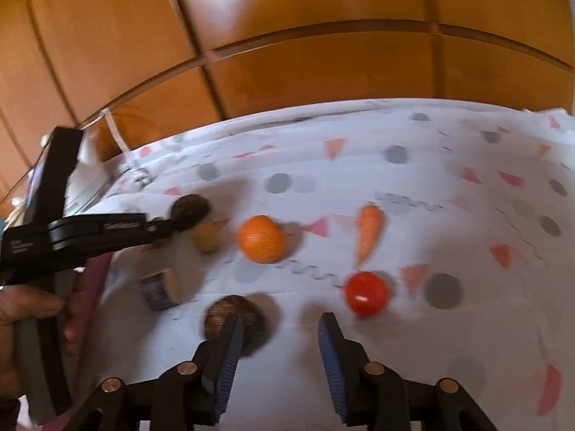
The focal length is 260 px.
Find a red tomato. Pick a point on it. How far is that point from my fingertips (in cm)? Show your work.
Where the fingertips would meet: at (281, 321), depth ≈ 12.9 cm
Red tomato: at (365, 291), depth ≈ 14.9 cm
Ahead = object depth − fingertip depth = 14.9 − 12.9 = 2.0 cm
Right of the fingertips ≈ 5.1 cm
Down from the fingertips ≈ -1.2 cm
Straight-line distance = √(ahead² + right² + down²) = √(2.0² + 5.1² + (-1.2)²) = 5.6 cm
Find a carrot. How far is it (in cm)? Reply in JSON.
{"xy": [370, 217], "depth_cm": 19.7}
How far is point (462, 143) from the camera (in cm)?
22.4
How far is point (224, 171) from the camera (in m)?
0.309
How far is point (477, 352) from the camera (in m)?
0.115
